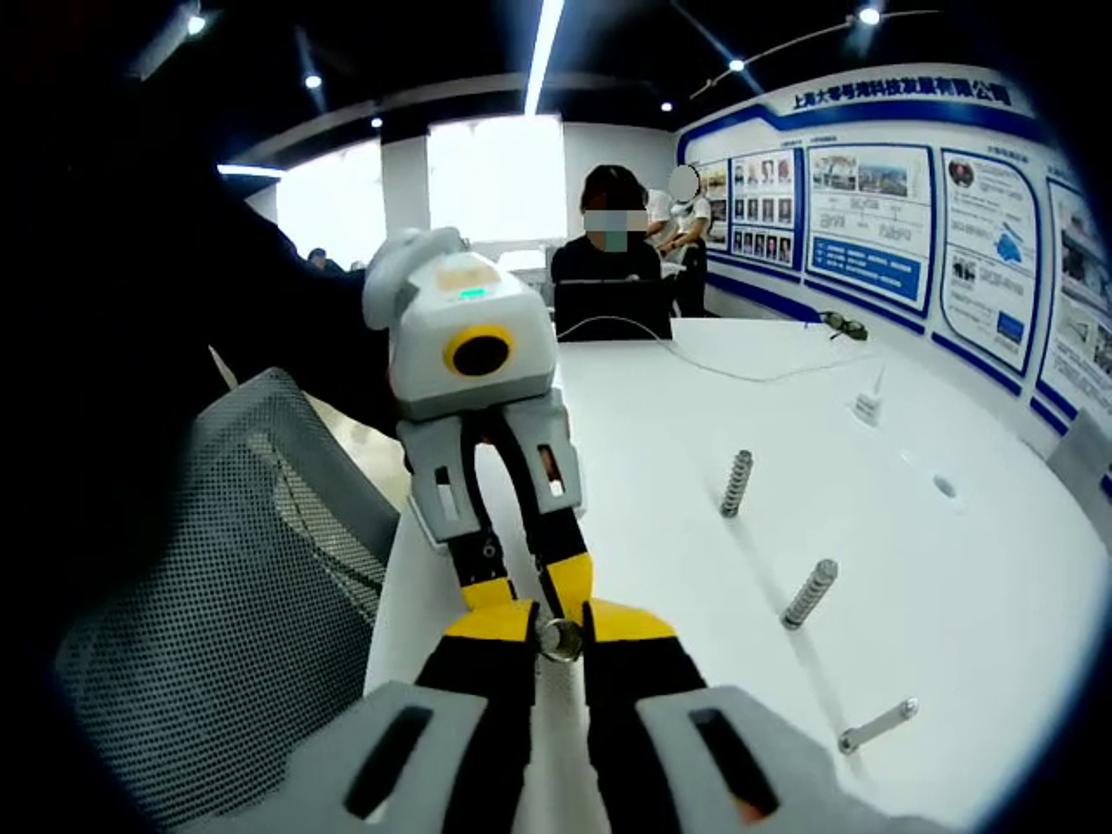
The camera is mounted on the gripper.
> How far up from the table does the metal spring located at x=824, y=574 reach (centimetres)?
5.7
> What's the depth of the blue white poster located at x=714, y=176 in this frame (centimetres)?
303.0
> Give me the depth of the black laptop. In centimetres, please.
64.5
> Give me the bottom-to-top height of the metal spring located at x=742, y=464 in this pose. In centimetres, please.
5.6
